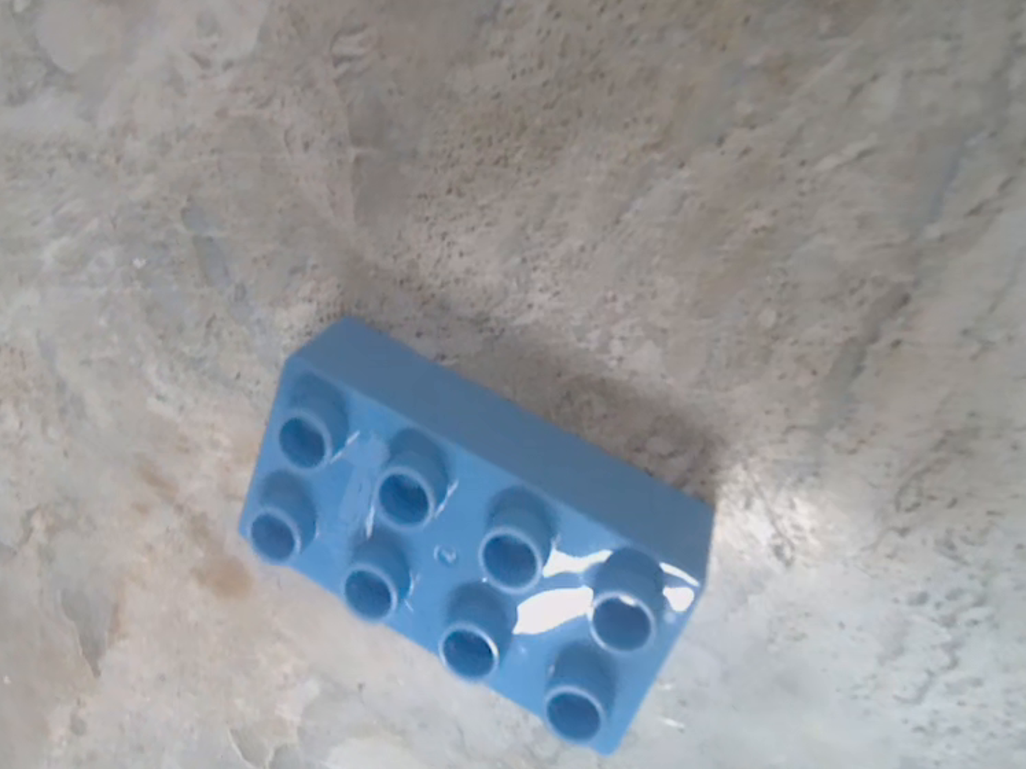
will need to grip the light blue brick, how wide is it
(in millimetres) Return JSON. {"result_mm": 37}
Roughly how long would you say the light blue brick is? (in millimetres) Return JSON. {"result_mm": 64}
